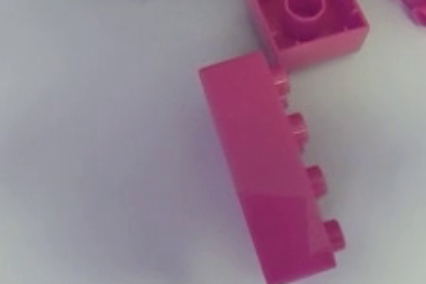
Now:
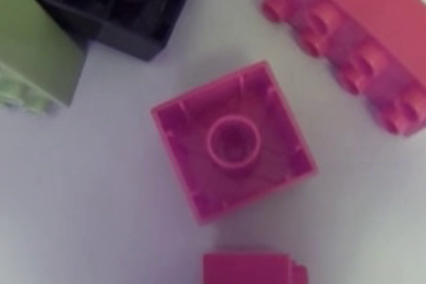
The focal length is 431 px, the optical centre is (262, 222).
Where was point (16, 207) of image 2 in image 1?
[104, 65]
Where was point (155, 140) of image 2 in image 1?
[237, 10]
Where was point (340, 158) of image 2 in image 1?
[383, 42]
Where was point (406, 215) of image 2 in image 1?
out of view
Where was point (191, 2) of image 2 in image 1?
out of view
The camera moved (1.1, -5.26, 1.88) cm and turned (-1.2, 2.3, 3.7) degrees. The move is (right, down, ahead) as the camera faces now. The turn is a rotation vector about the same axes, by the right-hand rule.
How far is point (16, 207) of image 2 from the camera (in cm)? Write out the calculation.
Match in image 1: (104, 65)
Lens distortion: too large to triangulate
Depth by eye: about 12.2 cm
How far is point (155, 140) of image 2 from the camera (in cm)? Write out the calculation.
Match in image 1: (237, 10)
Lens distortion: too large to triangulate
Depth by eye: about 12.3 cm
